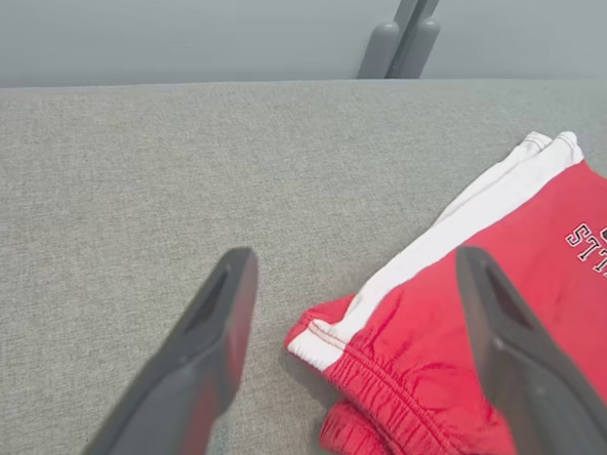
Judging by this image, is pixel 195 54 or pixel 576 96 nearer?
pixel 576 96

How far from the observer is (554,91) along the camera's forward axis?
48.1cm

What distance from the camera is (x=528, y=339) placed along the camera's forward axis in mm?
76

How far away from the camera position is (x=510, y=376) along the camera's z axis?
75mm

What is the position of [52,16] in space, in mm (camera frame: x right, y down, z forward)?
(-264, -222, 549)

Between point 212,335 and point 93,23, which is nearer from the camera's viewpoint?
point 212,335

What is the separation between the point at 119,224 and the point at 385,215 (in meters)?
0.161

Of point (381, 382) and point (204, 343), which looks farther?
point (381, 382)

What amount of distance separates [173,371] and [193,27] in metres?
0.596

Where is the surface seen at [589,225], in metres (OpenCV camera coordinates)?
(0.202, 0.000, 0.338)

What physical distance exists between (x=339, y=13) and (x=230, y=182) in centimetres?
41.2

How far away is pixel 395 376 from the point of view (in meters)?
0.223

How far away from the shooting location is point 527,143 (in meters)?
0.395

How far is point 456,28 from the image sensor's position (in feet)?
2.417

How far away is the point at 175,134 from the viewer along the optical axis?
350 millimetres

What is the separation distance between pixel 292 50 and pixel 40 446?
1.858 feet

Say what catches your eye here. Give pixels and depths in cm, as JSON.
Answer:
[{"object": "red shorts", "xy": [562, 287], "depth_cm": 30.0}]

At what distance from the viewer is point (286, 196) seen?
13.00 inches
